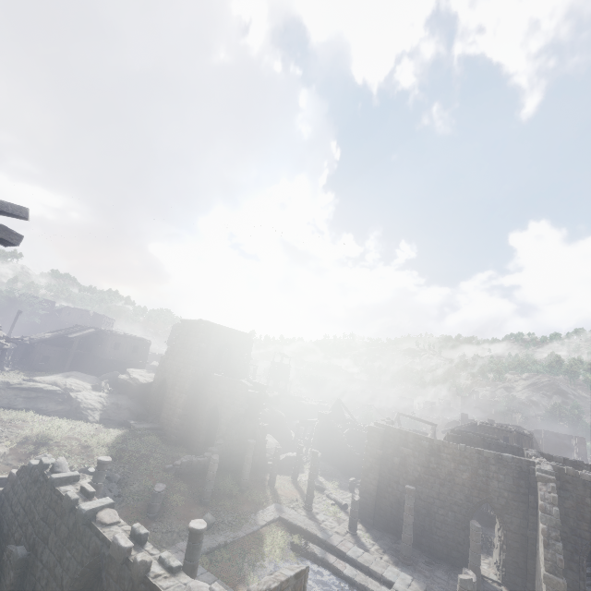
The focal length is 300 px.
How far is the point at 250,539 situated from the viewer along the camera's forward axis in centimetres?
1636

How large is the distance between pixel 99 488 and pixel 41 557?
4914mm

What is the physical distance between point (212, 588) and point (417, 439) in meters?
19.3

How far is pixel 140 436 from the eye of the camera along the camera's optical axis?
23781 mm

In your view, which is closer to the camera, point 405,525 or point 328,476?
point 405,525

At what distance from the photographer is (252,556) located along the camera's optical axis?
50.3ft

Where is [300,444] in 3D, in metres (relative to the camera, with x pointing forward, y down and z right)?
(27.05, 13.65, 0.46)

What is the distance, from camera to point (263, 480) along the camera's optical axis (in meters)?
24.4

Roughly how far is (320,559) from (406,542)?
17.3ft

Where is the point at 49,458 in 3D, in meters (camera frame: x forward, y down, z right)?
(11.48, 6.33, -9.56)

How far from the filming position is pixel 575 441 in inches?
2265

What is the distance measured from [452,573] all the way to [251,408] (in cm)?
1711

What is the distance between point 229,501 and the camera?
1927 centimetres

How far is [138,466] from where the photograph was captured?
1894 centimetres

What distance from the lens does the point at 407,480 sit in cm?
2102

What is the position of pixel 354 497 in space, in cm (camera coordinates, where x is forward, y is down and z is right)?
(1995, 1362, 396)

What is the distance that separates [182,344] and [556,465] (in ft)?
94.7

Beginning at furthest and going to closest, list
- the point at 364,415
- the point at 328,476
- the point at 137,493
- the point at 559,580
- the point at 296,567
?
1. the point at 364,415
2. the point at 328,476
3. the point at 137,493
4. the point at 559,580
5. the point at 296,567

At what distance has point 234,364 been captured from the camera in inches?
1174

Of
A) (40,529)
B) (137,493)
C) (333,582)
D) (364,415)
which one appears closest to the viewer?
(40,529)

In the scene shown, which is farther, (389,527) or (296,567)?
(389,527)

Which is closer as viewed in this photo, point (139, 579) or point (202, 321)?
point (139, 579)

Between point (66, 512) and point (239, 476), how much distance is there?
16717 millimetres
